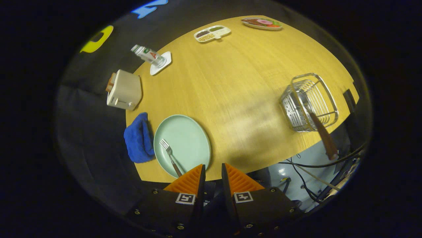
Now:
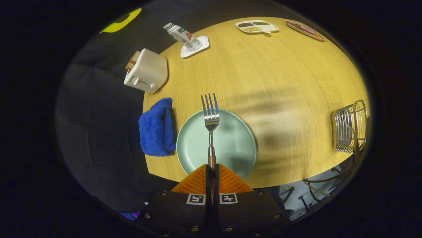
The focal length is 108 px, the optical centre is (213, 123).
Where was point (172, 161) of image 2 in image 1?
[155, 164]
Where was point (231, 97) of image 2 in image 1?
[187, 104]
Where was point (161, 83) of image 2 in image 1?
[137, 101]
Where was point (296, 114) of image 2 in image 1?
[241, 106]
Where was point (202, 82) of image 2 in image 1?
[167, 95]
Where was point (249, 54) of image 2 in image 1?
[200, 63]
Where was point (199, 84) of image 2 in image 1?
[165, 97]
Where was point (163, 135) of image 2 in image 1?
[143, 142]
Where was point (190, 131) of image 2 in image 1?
[162, 136]
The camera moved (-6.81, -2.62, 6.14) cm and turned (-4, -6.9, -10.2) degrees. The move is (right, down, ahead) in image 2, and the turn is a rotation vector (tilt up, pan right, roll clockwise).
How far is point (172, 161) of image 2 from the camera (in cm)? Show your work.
Match in image 1: (155, 164)
Lens distortion: too large to triangulate
Depth: about 31.3 cm
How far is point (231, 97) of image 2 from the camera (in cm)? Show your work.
Match in image 1: (187, 104)
Lens distortion: too large to triangulate
Depth: about 25.6 cm
